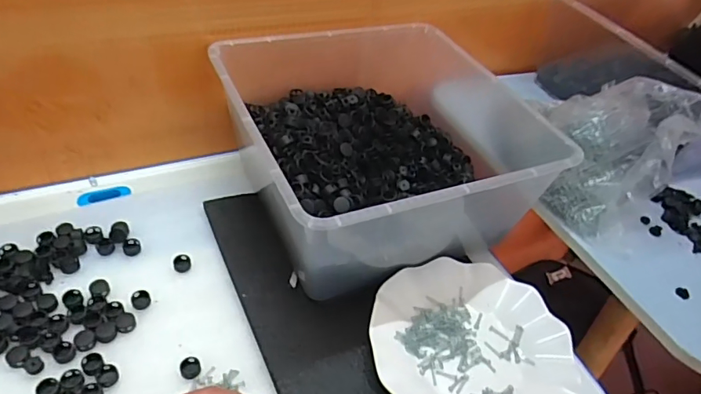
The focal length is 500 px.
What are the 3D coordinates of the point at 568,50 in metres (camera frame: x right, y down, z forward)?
(0.344, -0.231, 0.791)

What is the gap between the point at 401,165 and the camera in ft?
2.058

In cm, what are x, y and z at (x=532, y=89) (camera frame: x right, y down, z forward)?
(28.5, -16.8, 78.5)

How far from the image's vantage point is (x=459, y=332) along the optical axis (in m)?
0.481

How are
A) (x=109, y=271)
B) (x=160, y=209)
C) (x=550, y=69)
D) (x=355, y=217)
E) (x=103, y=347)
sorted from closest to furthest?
(x=355, y=217) < (x=103, y=347) < (x=109, y=271) < (x=160, y=209) < (x=550, y=69)

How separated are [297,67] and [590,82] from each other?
1.353 ft

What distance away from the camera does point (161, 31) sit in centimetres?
54.6

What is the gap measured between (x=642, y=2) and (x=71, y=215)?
89.9cm

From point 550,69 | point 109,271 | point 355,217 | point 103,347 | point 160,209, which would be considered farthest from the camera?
point 550,69

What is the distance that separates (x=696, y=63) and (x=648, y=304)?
587 millimetres

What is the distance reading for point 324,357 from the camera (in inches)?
17.81

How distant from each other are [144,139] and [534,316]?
1.581 feet

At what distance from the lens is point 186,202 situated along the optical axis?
570 millimetres

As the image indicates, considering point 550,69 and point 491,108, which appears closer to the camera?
point 491,108

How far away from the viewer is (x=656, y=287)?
0.498m

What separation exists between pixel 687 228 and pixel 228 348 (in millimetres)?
512

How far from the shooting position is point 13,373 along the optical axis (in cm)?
41.4

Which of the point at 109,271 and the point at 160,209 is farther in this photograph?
the point at 160,209

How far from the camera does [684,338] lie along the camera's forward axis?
0.451m

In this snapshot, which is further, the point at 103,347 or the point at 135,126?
the point at 135,126

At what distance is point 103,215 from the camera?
0.540m

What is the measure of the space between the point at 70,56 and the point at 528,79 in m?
0.637

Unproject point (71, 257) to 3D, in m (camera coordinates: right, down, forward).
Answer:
(-0.276, 0.060, 0.495)
